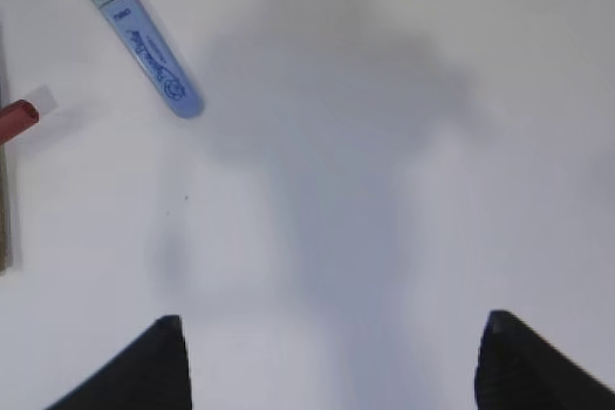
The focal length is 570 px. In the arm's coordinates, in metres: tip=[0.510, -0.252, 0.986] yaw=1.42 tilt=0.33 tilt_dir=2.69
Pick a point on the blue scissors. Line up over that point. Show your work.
Blue scissors: at (136, 32)
Spot straight below the gripper: (288, 214)
Gap right in the picture ≈ -0.076 m
Gap up in the picture ≈ 0.096 m
Picture right, in the arm's axes = (cos(yaw), sin(yaw)) = (cos(1.42), sin(1.42)) = (0.150, 0.989)
Picture up, in the arm's axes = (-sin(yaw), cos(yaw)) = (-0.989, 0.150)
Move = gap right × picture right + gap up × picture up = -0.076 × (0.150, 0.989) + 0.096 × (-0.989, 0.150) = (-0.106, -0.061) m
Target = tip + move = (0.510, -0.252) + (-0.106, -0.061) = (0.404, -0.313) m
Length of the move = √((-0.106)² + (-0.061)²) = 0.122 m
Lined up before the move (within 0.02 m)? 0.122 ≥ 0.02, so no
